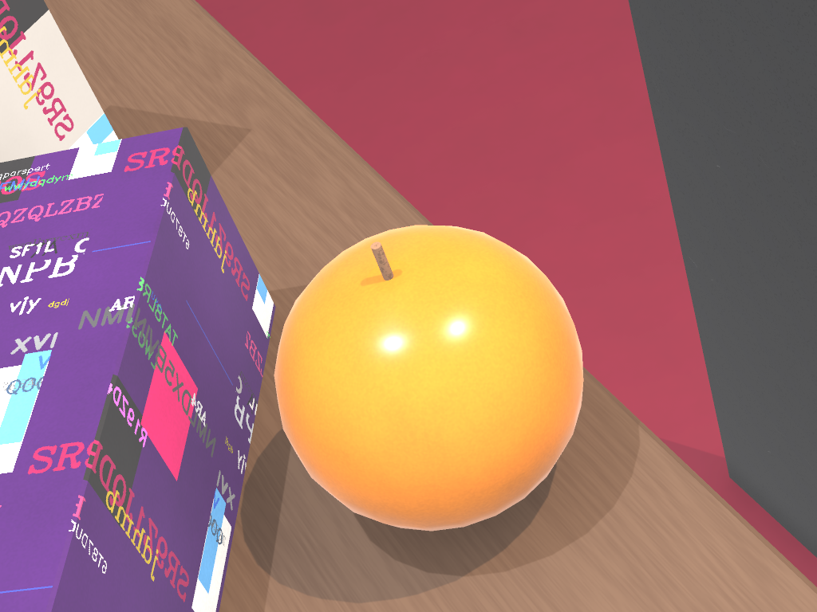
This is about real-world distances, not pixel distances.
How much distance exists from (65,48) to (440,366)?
20.3 cm

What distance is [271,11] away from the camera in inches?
79.60

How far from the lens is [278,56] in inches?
76.14

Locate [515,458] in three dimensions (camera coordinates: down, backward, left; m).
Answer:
(0.035, -0.336, -0.025)

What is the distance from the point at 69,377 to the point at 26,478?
3.0 centimetres

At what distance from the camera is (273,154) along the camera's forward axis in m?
0.51

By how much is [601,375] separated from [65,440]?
108.3 cm

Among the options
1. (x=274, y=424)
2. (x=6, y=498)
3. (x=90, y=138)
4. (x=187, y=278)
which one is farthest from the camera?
(x=90, y=138)

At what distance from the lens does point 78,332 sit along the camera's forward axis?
352 millimetres

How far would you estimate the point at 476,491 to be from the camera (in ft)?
1.11

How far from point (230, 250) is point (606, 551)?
142 mm

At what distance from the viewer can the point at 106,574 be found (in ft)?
1.04

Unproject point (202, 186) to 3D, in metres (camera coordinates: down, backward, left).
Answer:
(-0.033, -0.408, 0.058)

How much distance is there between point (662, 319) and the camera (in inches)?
55.34

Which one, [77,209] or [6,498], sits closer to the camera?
[6,498]

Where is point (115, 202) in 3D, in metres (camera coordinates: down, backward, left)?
(-0.027, -0.387, 0.078)

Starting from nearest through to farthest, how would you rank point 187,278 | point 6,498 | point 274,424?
point 6,498
point 187,278
point 274,424

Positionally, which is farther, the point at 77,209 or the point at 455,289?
the point at 77,209

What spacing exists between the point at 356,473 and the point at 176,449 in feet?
0.18

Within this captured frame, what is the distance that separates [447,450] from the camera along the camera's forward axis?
32.9cm

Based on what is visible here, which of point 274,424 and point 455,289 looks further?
point 274,424

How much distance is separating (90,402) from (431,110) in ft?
4.75

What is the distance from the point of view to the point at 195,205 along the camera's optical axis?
401 mm
